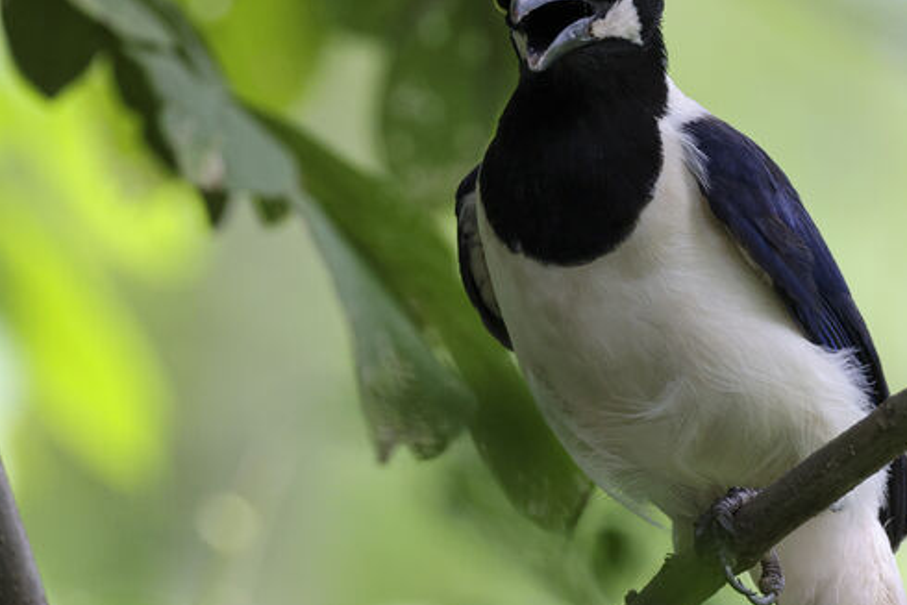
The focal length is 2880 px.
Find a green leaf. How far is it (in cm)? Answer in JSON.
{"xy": [445, 322], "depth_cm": 73.1}
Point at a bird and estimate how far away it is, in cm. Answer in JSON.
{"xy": [708, 372], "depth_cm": 72.3}
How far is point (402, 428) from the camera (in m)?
0.681
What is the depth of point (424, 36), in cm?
83.3
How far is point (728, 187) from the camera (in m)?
0.740
